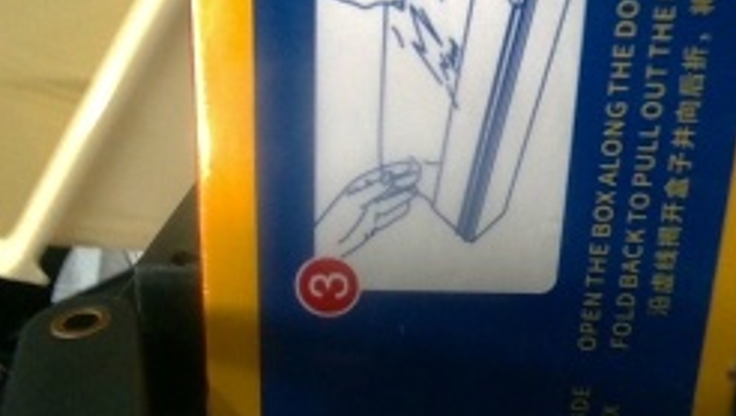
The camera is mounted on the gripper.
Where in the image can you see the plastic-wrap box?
(513, 190)

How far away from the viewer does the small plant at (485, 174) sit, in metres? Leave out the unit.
No small plant in view.

